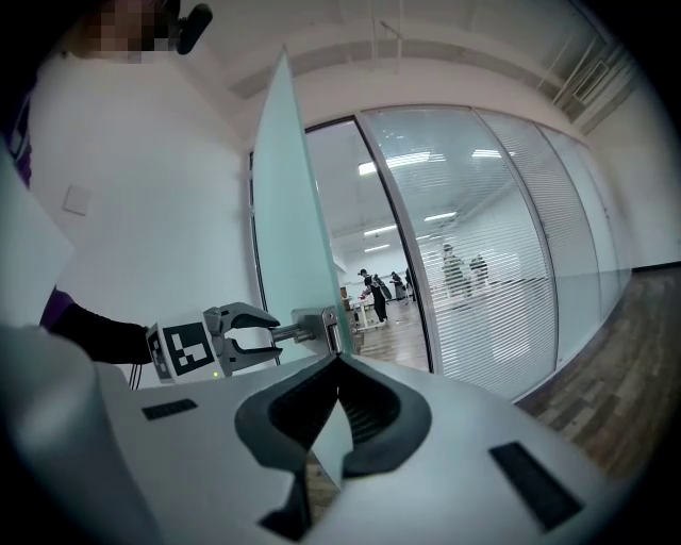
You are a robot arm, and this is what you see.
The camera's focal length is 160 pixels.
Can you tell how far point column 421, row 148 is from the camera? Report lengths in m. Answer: About 0.817 m from the camera.
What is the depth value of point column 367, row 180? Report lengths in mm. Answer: The depth is 929 mm.
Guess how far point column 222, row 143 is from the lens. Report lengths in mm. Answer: Around 784 mm.
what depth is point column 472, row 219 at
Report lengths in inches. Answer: Close to 29.6 in.
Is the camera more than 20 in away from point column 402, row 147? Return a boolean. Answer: true
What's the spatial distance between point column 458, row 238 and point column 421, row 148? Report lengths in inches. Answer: It's about 25.1 in.
